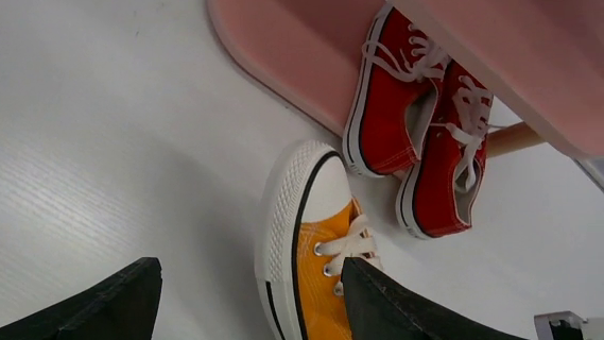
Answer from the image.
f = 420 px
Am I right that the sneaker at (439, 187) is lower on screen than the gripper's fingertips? No.
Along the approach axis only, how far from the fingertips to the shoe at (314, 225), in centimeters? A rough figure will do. Approximately 9 centimeters.
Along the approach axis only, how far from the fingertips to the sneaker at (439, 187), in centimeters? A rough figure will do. Approximately 20 centimeters.
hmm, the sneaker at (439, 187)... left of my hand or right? Right, as far as I can tell.
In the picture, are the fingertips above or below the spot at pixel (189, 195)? The fingertips appear below the spot at pixel (189, 195) in the picture.
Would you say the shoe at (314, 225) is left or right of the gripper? Right.
